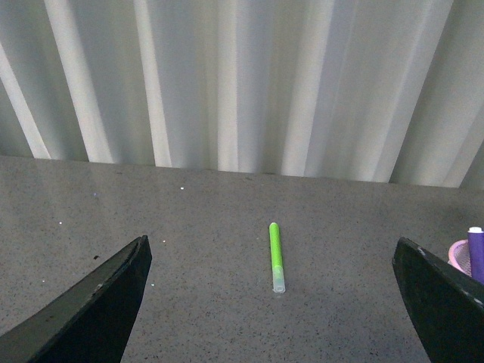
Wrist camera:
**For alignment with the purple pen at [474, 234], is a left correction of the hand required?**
No

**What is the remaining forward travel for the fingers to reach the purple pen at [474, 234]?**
The axial distance from the jaws to the purple pen at [474, 234] is 20.0 cm.

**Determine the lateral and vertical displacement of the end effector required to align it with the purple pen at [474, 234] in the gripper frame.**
In gripper coordinates, pointing the fingers straight at the purple pen at [474, 234] calls for a shift of 26.8 cm right and 15.8 cm down.

